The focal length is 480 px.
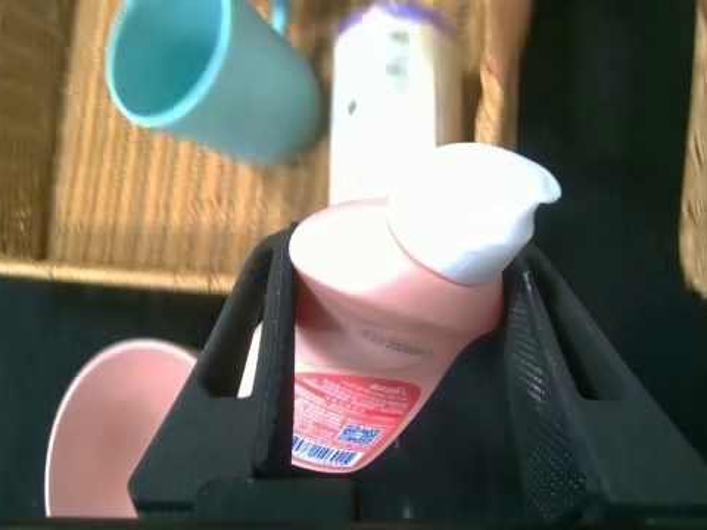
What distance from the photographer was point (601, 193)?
0.23m

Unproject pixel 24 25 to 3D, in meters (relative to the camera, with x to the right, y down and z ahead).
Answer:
(-0.264, -0.192, 0.384)

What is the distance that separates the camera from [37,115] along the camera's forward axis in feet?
1.30

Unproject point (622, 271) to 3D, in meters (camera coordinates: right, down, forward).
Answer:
(0.126, 0.003, 0.221)

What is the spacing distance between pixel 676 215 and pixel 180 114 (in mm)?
227

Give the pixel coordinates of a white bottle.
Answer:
(392, 89)

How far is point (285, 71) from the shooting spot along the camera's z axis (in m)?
0.24

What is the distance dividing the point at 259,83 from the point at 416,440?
0.20m

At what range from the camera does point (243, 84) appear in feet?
0.72

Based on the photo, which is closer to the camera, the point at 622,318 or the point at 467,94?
the point at 622,318

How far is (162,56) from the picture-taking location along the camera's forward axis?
0.845ft

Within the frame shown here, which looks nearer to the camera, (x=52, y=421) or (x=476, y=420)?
(x=476, y=420)

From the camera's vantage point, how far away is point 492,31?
0.18 meters

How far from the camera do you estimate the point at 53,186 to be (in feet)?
1.33

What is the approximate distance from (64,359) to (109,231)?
0.402 ft

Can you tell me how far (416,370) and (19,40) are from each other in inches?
17.40

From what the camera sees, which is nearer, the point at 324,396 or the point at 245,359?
the point at 245,359

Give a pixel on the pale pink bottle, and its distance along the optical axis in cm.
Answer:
(377, 324), 9.7 cm

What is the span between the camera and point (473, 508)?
9.38 inches
